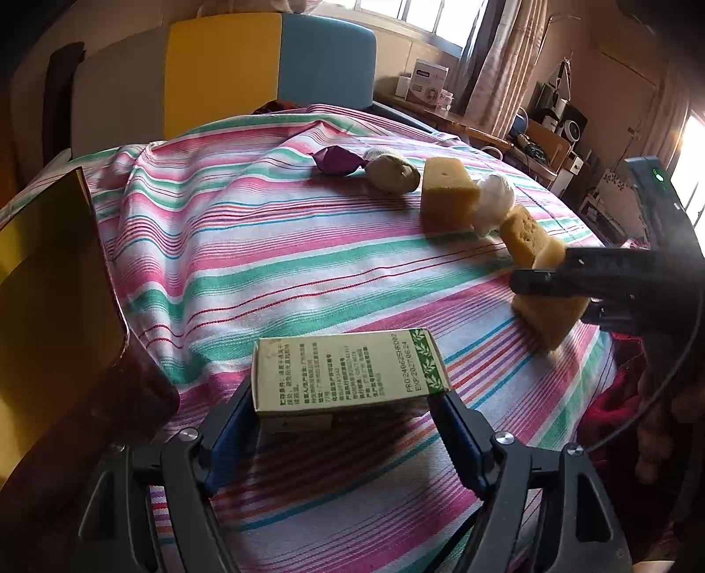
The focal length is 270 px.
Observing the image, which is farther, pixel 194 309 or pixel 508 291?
pixel 508 291

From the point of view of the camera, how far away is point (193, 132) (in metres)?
0.274

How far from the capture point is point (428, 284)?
0.605 ft

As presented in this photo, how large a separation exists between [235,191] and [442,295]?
18.7 cm

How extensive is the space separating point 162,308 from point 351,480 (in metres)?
0.131

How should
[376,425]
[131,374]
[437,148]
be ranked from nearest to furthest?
[131,374] → [376,425] → [437,148]

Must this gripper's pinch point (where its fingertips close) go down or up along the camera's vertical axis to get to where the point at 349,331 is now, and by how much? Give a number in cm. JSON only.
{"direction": "up", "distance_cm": 2.2}

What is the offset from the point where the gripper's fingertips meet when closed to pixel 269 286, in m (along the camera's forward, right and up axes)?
(0.022, -0.045, 0.047)

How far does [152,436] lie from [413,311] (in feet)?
0.518

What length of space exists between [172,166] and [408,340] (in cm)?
33.7

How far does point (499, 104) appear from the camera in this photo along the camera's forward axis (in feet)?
3.393

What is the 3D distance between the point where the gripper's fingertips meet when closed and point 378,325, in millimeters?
37

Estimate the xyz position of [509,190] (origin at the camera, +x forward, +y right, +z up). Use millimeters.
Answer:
(208, 154, 112)

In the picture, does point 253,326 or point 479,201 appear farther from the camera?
point 479,201

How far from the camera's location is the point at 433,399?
0.311 ft

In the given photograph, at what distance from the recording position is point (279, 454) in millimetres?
97

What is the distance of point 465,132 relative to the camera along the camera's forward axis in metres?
0.813

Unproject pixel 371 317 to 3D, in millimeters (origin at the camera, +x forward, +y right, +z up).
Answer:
(154, 14, -6)

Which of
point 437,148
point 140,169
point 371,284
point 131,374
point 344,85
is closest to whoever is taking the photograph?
point 131,374

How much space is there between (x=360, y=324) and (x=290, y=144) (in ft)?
0.837

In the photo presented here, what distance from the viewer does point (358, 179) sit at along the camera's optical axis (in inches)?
10.96

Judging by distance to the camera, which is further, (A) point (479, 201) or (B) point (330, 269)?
(A) point (479, 201)

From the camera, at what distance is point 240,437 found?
8.2cm

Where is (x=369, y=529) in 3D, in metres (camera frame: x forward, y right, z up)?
(0.082, 0.009, -0.089)

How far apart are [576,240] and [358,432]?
0.550m

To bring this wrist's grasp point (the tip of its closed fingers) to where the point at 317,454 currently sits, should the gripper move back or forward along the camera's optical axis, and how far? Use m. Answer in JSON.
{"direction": "back", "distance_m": 0.030}

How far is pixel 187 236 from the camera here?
17.0 cm
